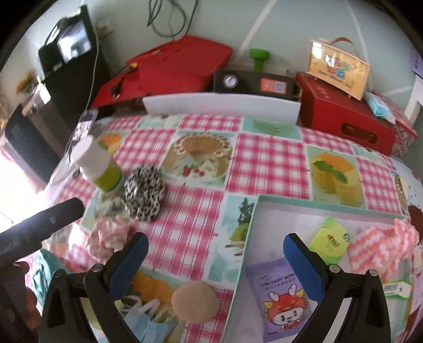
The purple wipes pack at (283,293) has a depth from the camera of 0.128 m.
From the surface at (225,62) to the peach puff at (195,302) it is 0.552 m.
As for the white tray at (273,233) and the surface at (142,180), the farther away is the surface at (142,180).
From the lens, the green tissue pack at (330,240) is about 0.142 m away.
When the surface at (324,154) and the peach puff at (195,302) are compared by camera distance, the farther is the surface at (324,154).
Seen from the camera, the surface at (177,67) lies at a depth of 0.305 m.
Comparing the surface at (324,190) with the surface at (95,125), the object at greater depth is the surface at (95,125).
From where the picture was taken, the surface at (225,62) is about 0.381 m away.
